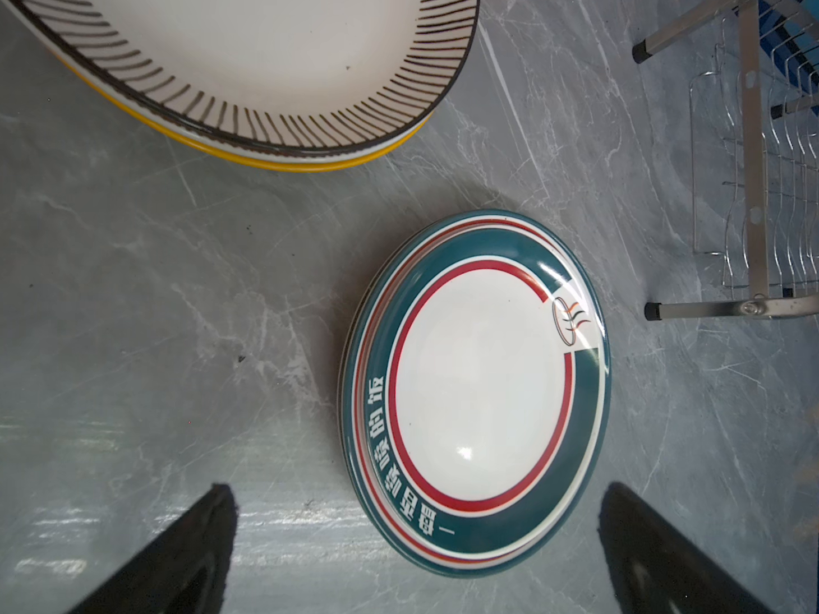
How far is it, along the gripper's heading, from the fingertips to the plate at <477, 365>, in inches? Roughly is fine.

5 in

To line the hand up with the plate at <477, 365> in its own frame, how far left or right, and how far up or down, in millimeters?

right by 34 mm; down by 57 mm

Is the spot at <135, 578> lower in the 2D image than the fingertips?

yes

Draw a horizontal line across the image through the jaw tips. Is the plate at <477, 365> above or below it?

above

